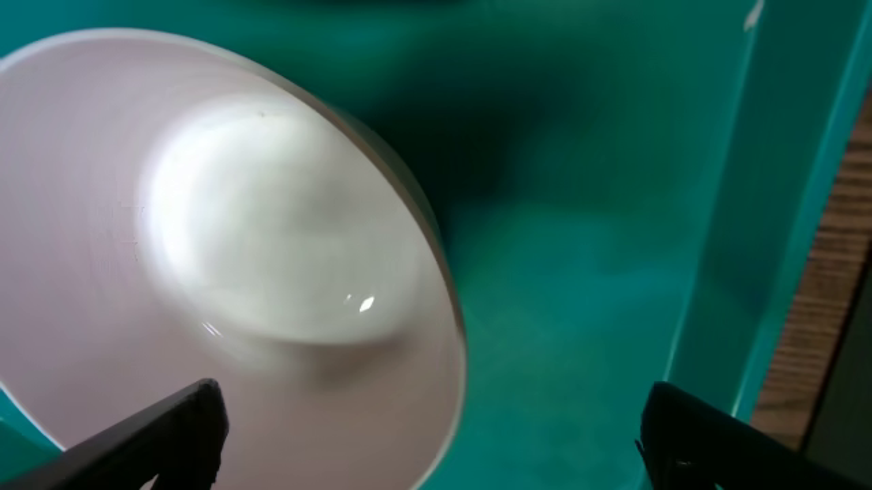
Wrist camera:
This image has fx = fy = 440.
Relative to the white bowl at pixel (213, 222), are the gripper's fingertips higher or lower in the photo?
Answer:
lower
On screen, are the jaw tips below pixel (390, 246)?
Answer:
yes
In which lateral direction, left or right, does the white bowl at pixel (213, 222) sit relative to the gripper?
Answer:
left
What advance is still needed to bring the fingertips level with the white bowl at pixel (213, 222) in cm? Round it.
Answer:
5
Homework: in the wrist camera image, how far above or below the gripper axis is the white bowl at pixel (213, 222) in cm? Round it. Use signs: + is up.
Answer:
2
